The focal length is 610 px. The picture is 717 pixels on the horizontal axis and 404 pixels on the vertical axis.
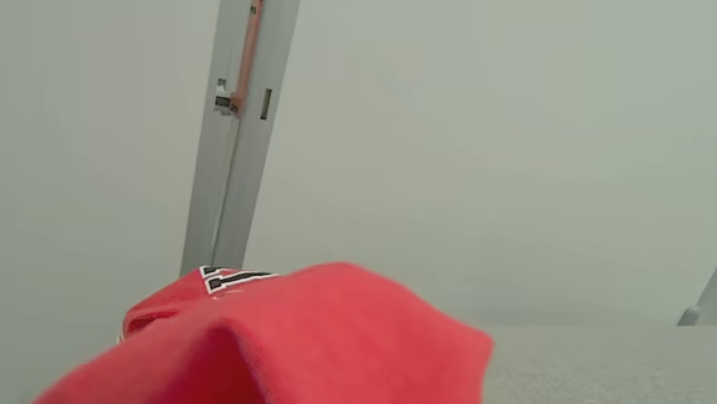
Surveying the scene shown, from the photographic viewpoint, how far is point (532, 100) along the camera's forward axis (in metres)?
0.844

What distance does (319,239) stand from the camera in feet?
2.610

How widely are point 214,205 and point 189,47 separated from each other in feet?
0.598

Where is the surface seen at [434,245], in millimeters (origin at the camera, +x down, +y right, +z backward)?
(64, 109, -879)

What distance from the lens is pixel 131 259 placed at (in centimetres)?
70.0

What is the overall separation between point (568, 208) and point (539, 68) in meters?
0.242

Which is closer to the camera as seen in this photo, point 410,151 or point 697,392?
point 697,392

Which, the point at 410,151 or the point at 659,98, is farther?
the point at 659,98

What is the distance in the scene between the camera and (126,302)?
0.717m

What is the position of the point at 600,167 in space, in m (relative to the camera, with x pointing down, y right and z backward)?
(-0.052, 0.372, -0.950)

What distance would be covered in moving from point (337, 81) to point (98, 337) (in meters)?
0.420

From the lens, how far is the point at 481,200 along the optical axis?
0.881 m

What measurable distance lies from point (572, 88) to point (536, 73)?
71 mm

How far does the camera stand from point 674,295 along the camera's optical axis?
117.5cm

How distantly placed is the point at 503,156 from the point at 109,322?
0.563 metres

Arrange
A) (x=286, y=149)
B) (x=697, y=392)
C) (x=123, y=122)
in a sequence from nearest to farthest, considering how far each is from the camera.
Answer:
1. (x=697, y=392)
2. (x=123, y=122)
3. (x=286, y=149)

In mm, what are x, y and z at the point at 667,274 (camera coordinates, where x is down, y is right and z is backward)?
(136, 577, -1137)

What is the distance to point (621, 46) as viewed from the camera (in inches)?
34.29

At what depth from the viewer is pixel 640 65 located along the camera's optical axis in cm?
90.1

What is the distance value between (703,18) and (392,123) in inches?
20.02

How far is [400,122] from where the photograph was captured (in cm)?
77.6

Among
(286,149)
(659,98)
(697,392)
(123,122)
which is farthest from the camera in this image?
(659,98)
